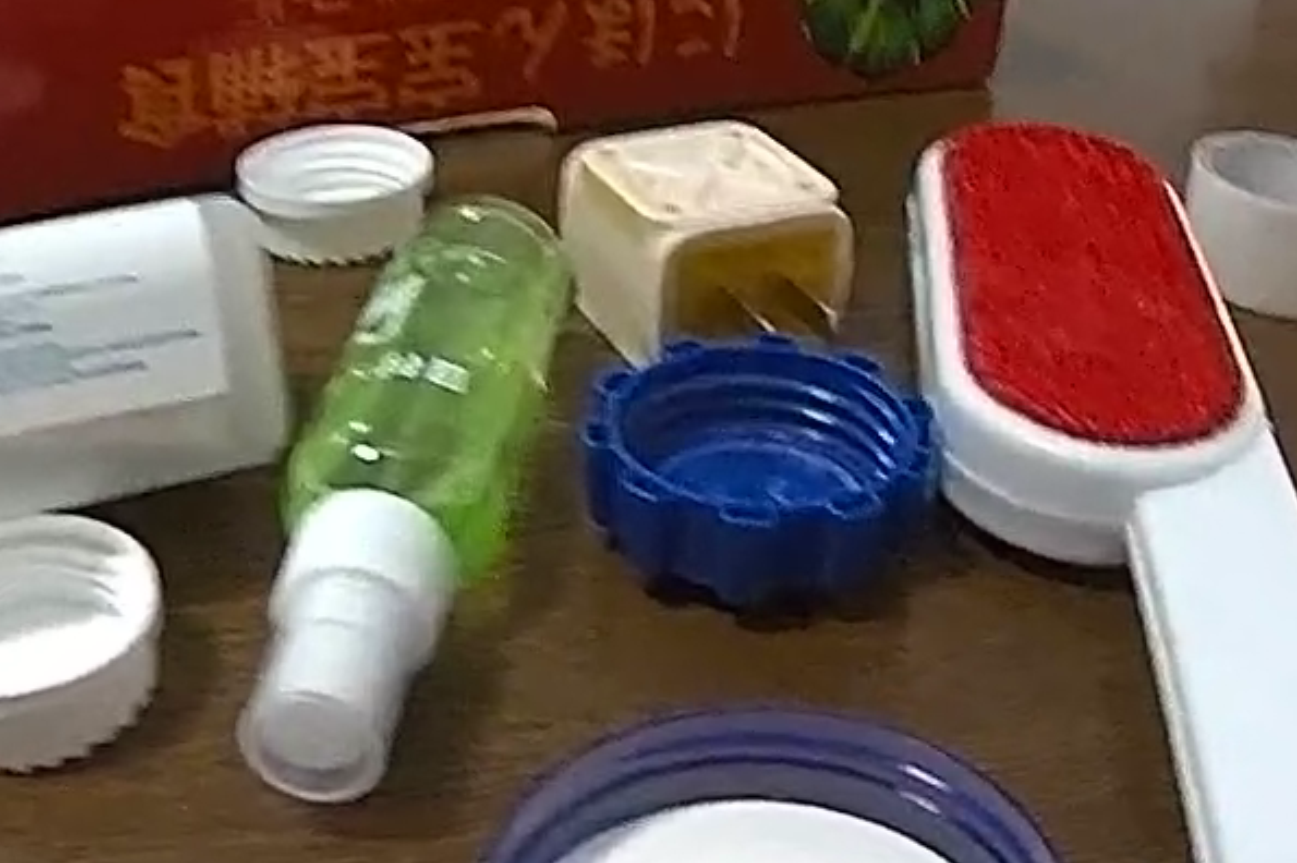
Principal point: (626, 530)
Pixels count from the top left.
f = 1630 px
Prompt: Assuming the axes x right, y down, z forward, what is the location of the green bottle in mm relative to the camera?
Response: -26, -10, 237

